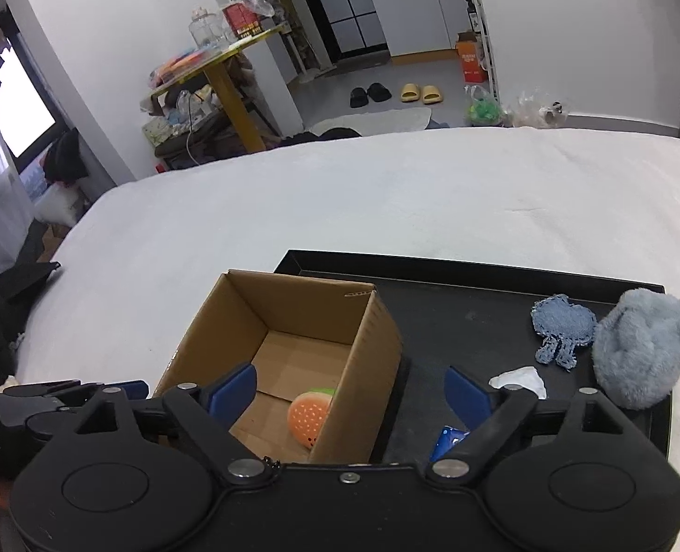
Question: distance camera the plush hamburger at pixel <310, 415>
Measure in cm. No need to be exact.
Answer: 25cm

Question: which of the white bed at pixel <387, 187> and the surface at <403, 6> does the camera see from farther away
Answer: the surface at <403, 6>

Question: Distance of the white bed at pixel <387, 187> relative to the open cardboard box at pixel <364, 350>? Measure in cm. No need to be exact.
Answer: 34cm

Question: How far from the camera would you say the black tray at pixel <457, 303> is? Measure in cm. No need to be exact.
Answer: 32cm

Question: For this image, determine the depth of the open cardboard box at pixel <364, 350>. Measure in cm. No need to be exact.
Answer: 22cm

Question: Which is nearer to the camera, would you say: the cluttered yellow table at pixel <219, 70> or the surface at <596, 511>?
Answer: the surface at <596, 511>

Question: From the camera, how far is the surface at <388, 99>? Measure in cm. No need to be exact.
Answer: 187cm

